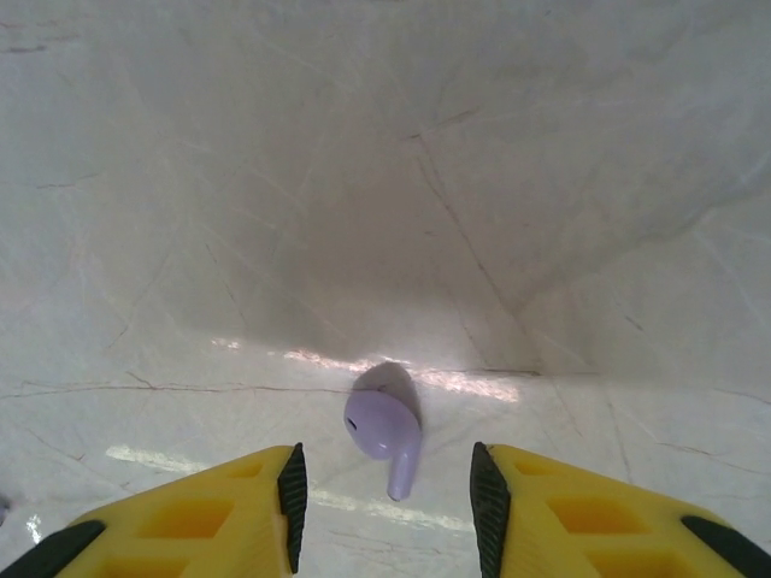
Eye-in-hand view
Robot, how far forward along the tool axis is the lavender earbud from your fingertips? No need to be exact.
Still 19 millimeters.
